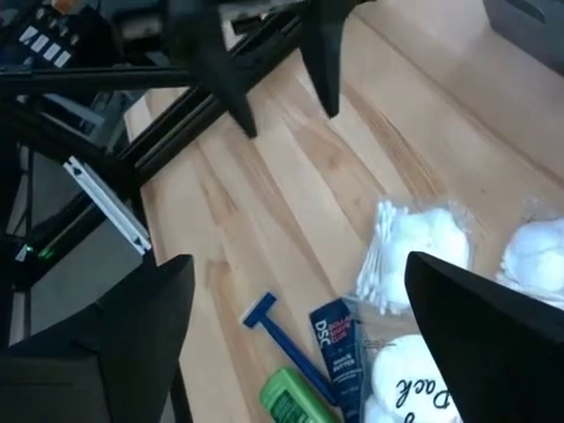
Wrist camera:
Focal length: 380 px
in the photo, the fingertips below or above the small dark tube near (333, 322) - Above
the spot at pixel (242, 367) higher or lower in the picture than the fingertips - Lower
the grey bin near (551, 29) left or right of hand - Right
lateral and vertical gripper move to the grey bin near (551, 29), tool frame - Right by 18.8 cm, up by 8.1 cm
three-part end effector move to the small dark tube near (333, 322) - Right by 4.0 cm, down by 14.7 cm, forward by 17.4 cm
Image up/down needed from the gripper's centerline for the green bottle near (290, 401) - Down
